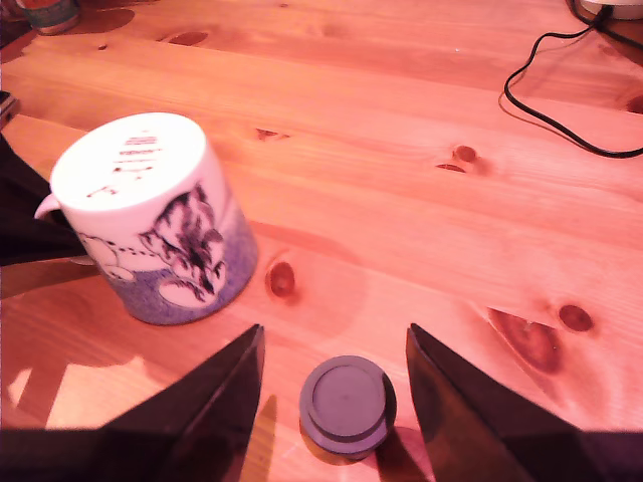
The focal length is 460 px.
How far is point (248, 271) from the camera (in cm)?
26.3
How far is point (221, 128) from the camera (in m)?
0.368
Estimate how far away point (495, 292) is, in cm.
24.3
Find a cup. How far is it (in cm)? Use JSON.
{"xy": [142, 191], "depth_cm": 19.9}
